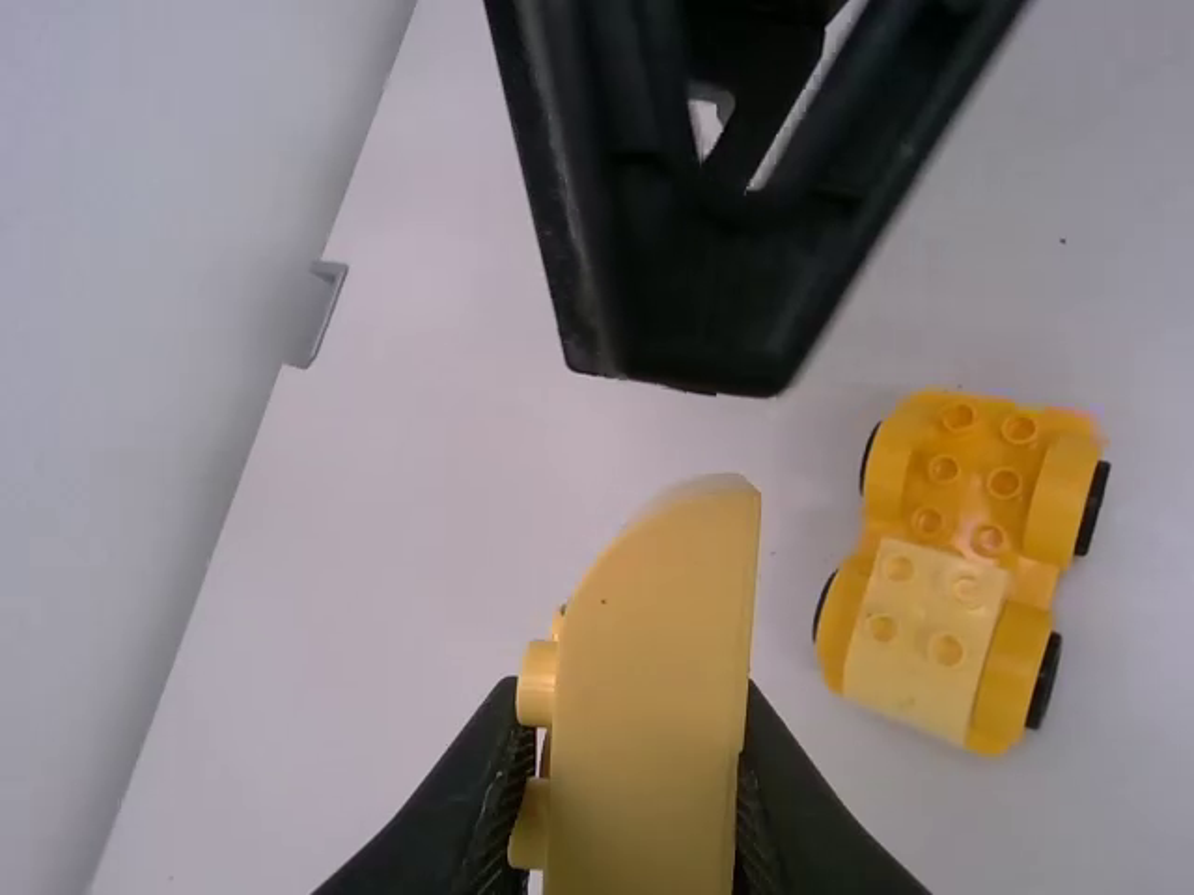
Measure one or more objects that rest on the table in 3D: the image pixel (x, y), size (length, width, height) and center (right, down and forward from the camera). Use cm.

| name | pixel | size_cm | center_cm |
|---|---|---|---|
| yellow toy car | [939, 616] | [9.2, 5.8, 4.0] | [10.1, 3.1, 20.0] |

